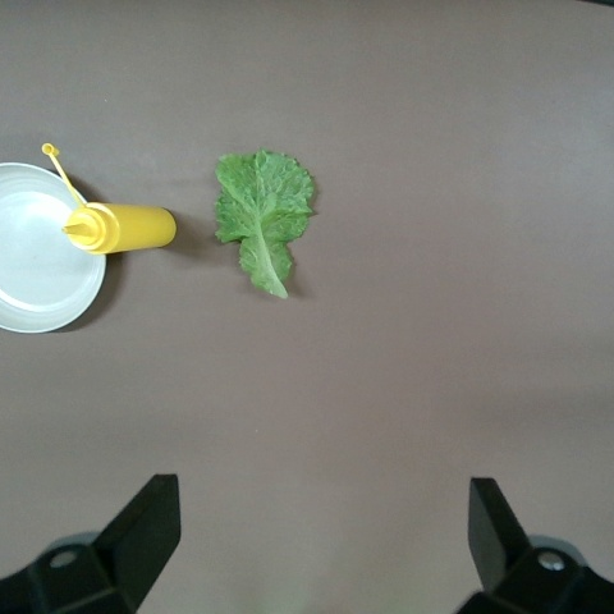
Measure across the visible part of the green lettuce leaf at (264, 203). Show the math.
Physical size ≈ 16.0 cm
Edges: (264, 150), (264, 289)
Size in pixels = 289 - 150 = 139 px
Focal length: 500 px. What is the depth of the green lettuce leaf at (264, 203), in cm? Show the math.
Distance = focal length · physical size / size in pixels = 500 · 16.0 / 139 = 57.6 cm
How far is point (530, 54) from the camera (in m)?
0.547
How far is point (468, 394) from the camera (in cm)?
61.0
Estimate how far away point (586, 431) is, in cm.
61.4
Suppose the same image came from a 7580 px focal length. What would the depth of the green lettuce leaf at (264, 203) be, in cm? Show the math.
Distance = focal length · physical size / size in pixels = 7580 · 16.0 / 139 = 872.5 cm
